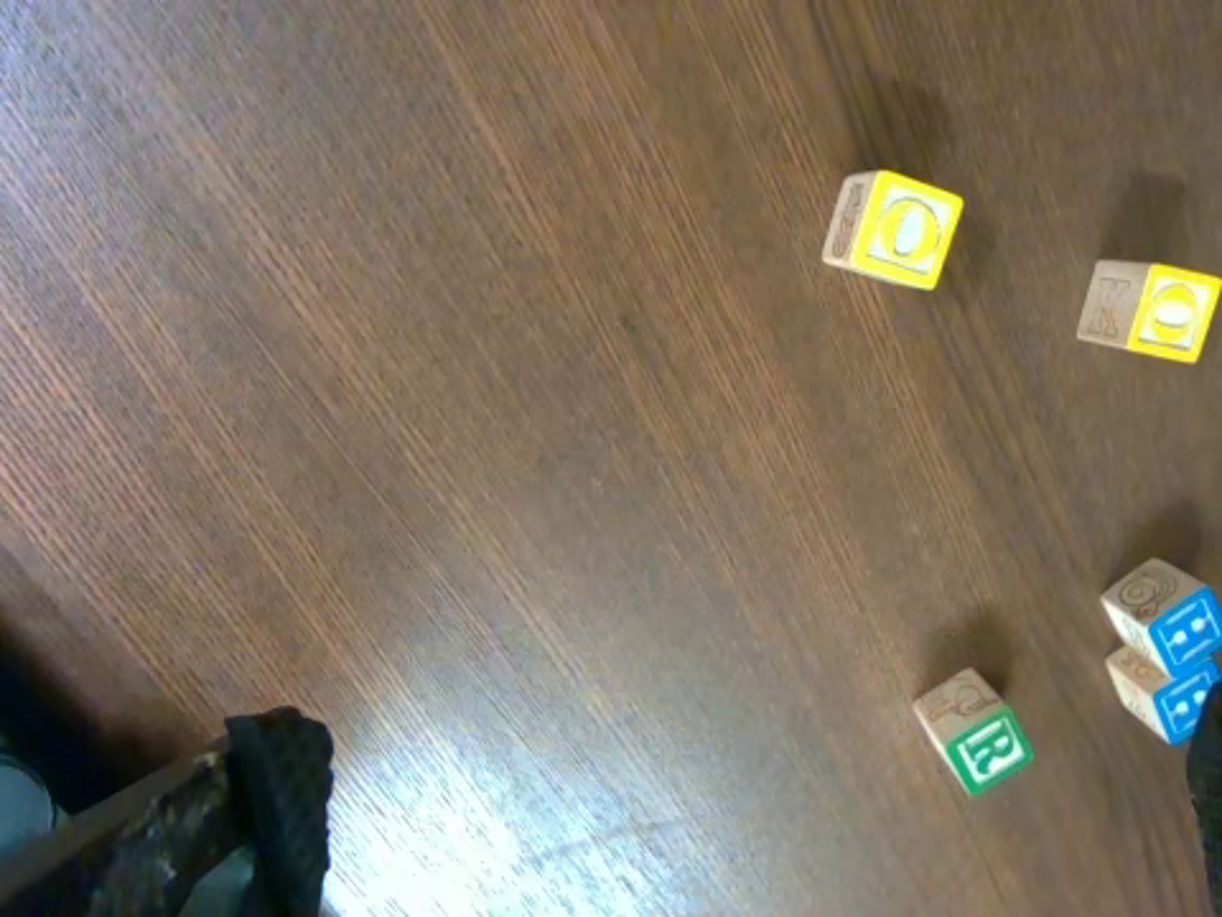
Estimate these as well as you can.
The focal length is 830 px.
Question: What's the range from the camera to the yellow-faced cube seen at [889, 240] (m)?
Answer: Looks like 0.26 m.

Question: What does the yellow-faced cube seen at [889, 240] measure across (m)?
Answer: 0.04 m wide.

